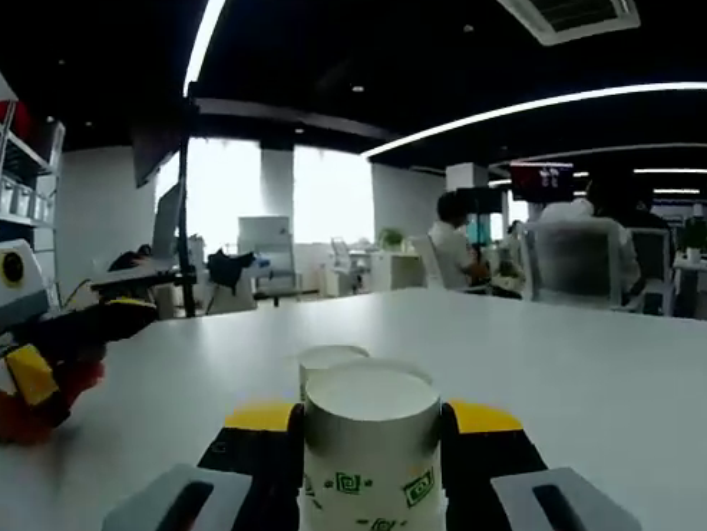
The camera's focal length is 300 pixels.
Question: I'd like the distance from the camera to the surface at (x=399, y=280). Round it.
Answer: Depth: 13 feet.

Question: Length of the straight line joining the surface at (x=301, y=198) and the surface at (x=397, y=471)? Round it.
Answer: Straight line: 17 feet.

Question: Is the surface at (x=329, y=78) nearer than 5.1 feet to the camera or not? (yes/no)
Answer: No

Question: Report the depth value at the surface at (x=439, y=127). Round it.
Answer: Depth: 13 feet.

